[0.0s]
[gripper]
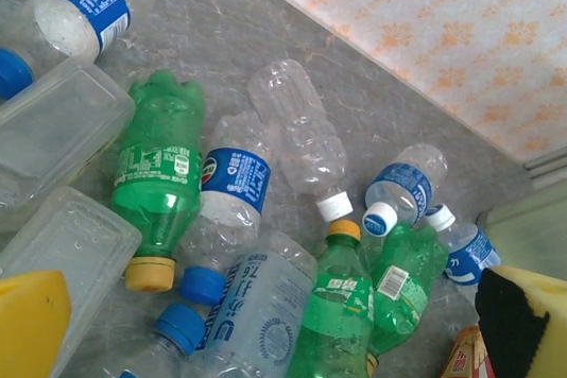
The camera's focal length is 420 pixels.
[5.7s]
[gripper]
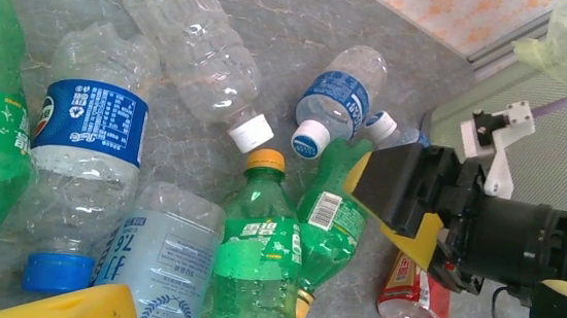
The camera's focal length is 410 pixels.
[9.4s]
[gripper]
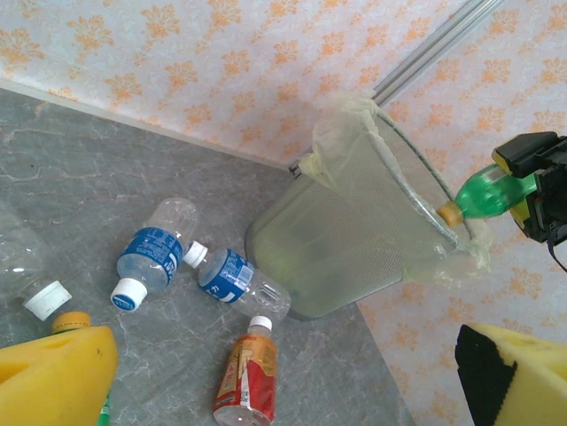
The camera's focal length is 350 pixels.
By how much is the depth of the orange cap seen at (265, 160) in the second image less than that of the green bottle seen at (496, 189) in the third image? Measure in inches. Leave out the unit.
3.9
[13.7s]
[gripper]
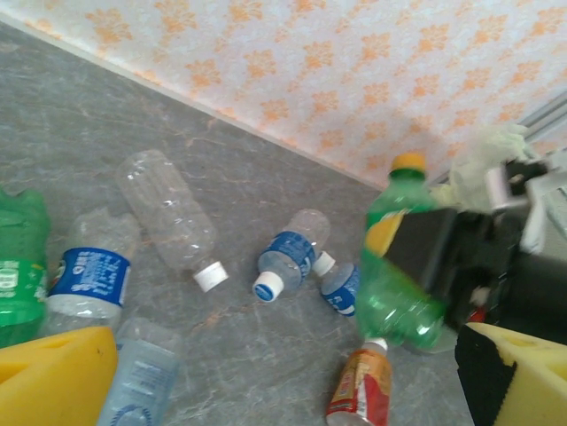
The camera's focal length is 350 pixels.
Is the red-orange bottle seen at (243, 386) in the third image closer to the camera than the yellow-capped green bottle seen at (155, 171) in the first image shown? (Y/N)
N
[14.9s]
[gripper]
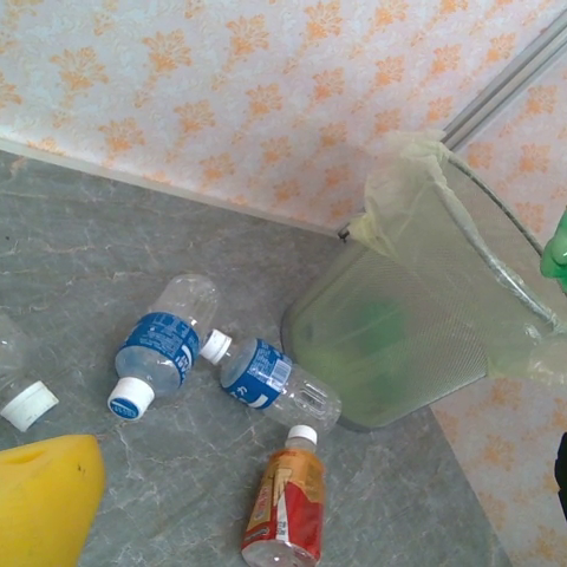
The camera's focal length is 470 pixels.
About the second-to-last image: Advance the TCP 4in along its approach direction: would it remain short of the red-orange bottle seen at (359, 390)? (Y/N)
Y
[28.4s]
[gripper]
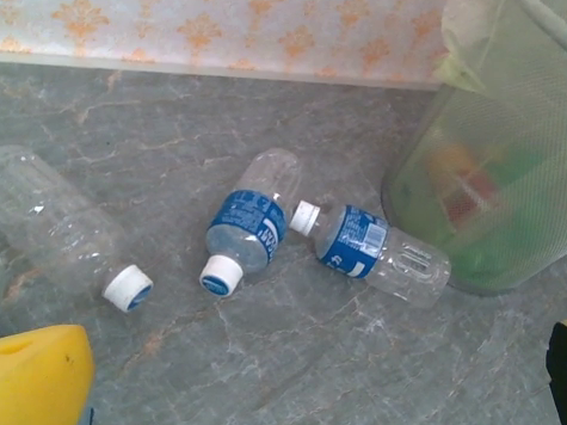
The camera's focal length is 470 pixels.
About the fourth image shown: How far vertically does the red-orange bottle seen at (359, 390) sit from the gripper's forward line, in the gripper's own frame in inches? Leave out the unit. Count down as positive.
10.7
